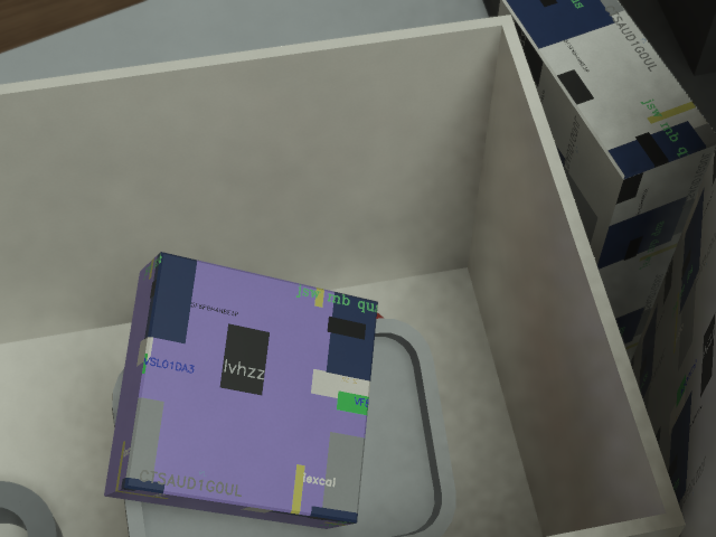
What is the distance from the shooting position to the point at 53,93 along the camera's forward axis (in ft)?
1.48

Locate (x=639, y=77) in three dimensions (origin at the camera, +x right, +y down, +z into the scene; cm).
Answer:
(10.0, -6.8, 44.9)

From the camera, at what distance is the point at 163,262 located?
0.41 m

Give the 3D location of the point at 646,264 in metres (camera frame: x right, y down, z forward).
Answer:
(0.112, -0.002, 0.491)

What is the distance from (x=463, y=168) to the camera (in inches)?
21.08

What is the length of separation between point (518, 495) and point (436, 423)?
0.399 ft

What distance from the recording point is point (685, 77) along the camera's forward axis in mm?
659

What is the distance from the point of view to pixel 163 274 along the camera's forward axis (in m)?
0.40

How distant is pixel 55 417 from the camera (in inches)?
22.19

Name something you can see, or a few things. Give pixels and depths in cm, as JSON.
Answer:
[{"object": "box", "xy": [243, 395], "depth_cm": 40.4}]

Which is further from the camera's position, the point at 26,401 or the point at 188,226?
the point at 26,401

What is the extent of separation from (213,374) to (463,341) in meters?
0.20

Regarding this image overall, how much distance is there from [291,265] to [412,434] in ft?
0.49

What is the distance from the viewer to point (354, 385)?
42.2 cm

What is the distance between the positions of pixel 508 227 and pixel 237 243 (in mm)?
120

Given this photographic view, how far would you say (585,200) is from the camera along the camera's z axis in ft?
1.51
